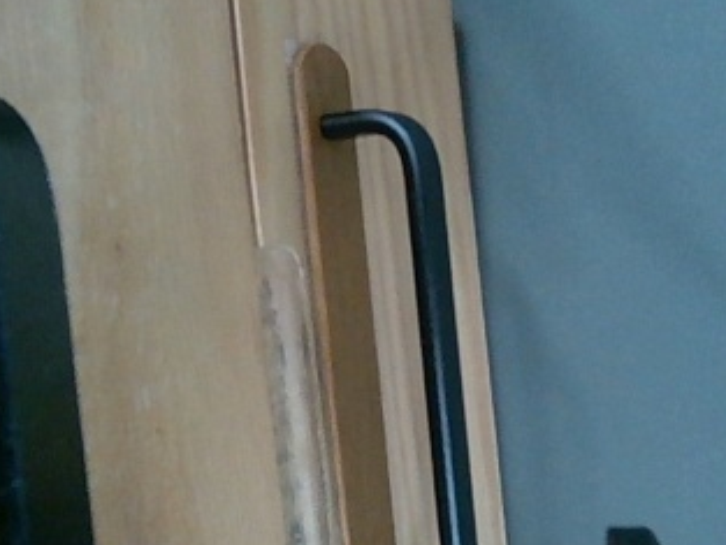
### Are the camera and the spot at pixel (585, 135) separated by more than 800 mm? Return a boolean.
false

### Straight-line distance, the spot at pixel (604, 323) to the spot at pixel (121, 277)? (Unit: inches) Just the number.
9.1

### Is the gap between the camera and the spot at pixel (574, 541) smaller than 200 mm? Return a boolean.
false

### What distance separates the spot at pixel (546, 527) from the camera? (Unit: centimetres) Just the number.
38.8

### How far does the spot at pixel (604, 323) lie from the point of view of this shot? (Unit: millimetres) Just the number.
365

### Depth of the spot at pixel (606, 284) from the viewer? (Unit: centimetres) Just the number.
36.2

